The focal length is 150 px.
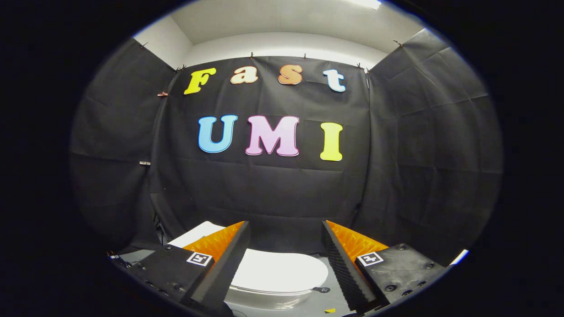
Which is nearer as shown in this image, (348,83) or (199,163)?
(199,163)

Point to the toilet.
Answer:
(265, 298)

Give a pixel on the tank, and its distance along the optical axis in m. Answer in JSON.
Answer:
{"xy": [200, 233], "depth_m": 0.507}

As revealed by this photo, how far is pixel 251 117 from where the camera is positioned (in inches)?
38.80

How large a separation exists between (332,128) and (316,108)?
0.676ft

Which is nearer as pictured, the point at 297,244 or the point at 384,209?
the point at 384,209

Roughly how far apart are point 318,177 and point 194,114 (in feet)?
3.477

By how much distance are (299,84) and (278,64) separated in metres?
0.354

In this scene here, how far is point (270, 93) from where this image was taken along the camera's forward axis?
3.404ft

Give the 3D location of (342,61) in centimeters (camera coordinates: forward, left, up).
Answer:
(117.5, -62.0, 119.8)

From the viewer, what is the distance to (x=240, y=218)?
3.005ft

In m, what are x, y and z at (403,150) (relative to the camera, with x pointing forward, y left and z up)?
(0.742, -0.788, 0.072)

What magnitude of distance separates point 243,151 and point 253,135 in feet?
0.449

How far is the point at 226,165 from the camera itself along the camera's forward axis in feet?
3.078

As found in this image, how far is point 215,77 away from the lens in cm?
106.6

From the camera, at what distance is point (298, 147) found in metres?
0.965

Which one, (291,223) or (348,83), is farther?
(348,83)

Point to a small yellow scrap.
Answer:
[330, 310]

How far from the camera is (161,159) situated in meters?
0.925

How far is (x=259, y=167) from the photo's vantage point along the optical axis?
3.083 feet
